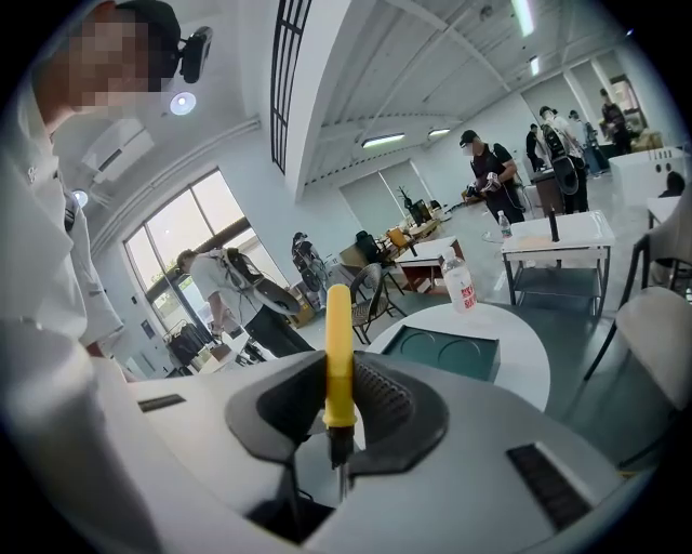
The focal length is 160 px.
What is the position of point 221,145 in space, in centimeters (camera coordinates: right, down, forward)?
(-307.8, -319.5, 289.7)

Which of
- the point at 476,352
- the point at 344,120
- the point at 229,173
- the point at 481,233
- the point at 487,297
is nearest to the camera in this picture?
the point at 476,352

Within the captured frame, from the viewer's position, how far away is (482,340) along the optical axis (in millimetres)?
250

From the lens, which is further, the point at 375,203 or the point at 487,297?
the point at 375,203

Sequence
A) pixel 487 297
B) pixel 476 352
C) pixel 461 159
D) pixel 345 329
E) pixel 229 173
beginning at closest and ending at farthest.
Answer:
pixel 345 329
pixel 476 352
pixel 487 297
pixel 229 173
pixel 461 159

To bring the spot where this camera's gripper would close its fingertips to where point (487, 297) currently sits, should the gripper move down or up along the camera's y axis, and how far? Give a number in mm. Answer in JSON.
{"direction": "down", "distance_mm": 223}

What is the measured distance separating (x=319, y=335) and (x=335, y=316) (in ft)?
8.272

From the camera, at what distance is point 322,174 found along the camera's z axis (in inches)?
150.46

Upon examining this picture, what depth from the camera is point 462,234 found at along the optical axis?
10.017 feet

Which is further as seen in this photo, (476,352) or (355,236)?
(355,236)

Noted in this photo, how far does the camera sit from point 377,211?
4538 millimetres

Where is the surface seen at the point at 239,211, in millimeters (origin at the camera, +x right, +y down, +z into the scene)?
(-2565, -1502, 3502)

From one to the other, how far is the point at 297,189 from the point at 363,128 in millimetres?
1814

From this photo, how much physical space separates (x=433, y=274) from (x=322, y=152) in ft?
9.813

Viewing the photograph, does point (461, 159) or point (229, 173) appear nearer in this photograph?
point (229, 173)

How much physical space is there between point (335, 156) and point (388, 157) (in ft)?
7.622

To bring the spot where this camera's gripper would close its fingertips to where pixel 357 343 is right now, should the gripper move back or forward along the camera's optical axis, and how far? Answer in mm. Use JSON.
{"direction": "forward", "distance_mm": 1629}

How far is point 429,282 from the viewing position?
78.36 inches

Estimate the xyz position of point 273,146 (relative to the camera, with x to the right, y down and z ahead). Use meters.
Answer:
(-1.630, -2.916, 3.060)

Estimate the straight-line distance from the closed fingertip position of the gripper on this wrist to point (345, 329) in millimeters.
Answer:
16

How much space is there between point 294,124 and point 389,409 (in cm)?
285.0

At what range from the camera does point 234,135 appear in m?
2.831

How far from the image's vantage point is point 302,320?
123.77 inches

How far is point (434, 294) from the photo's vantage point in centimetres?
168.6

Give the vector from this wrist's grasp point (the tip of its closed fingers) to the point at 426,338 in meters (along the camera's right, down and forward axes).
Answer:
(0.208, 0.106, 0.247)

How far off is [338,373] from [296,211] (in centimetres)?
414.5

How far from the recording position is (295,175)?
2.824 meters
